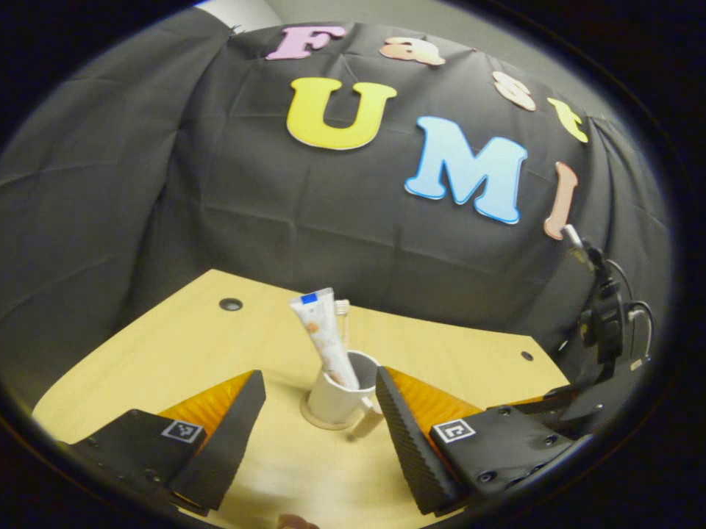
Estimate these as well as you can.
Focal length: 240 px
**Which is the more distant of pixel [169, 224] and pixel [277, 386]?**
It would be pixel [169, 224].

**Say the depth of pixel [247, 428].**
Around 85 mm.

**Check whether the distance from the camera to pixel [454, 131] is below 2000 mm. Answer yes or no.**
Yes

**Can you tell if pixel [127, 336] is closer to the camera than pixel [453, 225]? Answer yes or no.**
Yes

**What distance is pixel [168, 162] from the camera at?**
655 mm or so.

